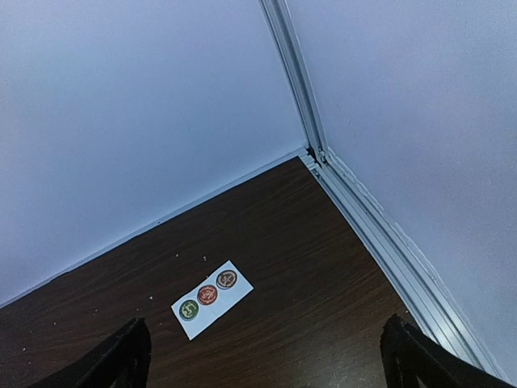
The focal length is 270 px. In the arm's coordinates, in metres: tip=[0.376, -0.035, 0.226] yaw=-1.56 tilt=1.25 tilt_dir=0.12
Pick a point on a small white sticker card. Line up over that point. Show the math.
Small white sticker card: pixel (198, 309)
Going straight down, the gripper lands at: (338, 385)
Offset right in the picture ≈ -0.179 m
Offset up in the picture ≈ 0.119 m
Picture right, in the arm's axes = (cos(yaw), sin(yaw)) = (cos(-1.56), sin(-1.56)) = (0.011, -1.000)
Picture up, in the arm's axes = (-sin(yaw), cos(yaw)) = (1.000, 0.011)
Move = offset right × picture right + offset up × picture up = -0.179 × (0.011, -1.000) + 0.119 × (1.000, 0.011) = (0.117, 0.180) m
New position = tip + move = (0.376, -0.035) + (0.117, 0.180) = (0.493, 0.145) m
Length of the move = √(0.117² + 0.180²) = 0.215 m
Already lined up (within 0.02 m)? 0.215 ≥ 0.02, so no
